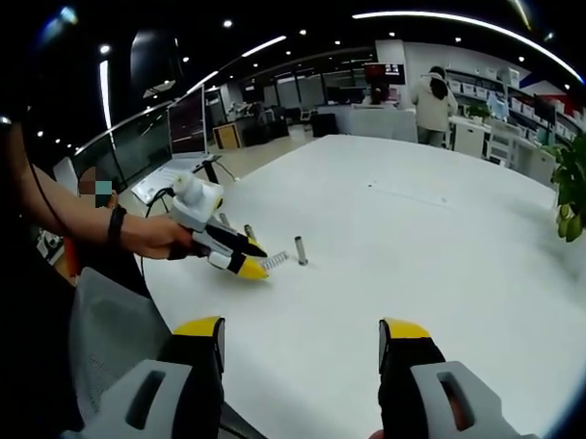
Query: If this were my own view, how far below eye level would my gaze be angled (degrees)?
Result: 33
